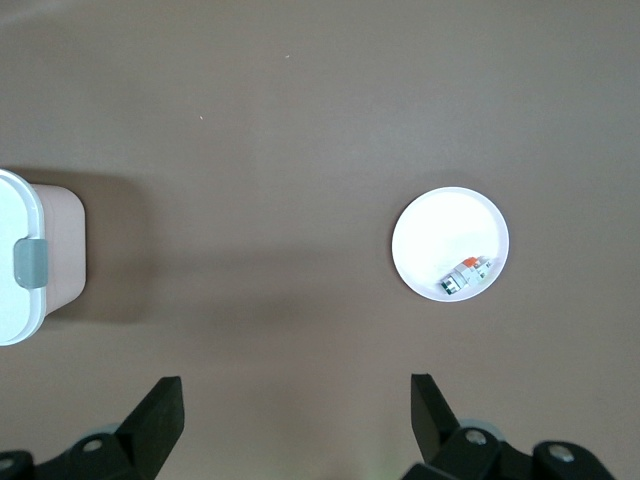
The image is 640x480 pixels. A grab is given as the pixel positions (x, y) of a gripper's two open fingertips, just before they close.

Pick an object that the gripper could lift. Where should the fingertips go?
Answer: [[447, 303], [454, 250]]

